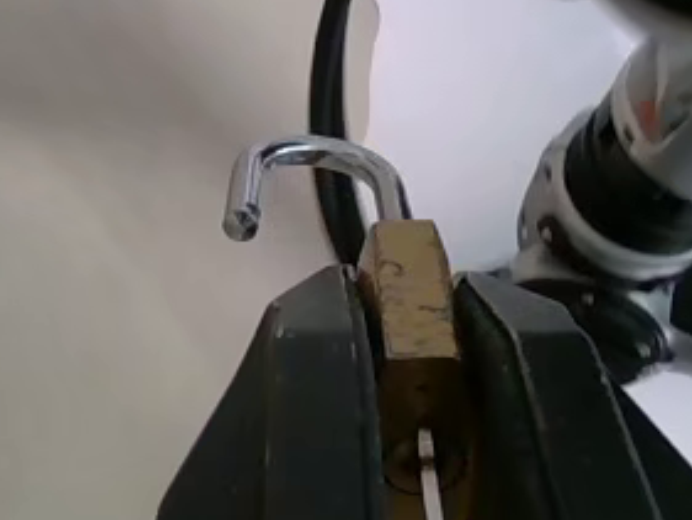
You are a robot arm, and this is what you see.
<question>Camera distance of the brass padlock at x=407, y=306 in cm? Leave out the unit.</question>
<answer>9.2</answer>
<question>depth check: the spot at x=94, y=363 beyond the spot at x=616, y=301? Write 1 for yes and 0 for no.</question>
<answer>0</answer>
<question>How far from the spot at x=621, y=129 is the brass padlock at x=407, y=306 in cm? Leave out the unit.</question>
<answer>23.1</answer>
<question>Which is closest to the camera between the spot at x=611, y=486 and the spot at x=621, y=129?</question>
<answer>spot at x=611, y=486</answer>
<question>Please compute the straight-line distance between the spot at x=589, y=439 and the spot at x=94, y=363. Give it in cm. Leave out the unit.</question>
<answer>16.2</answer>
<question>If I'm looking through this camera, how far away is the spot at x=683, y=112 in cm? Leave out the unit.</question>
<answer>27.2</answer>
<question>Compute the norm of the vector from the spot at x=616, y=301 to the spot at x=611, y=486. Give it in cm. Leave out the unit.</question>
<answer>29.1</answer>
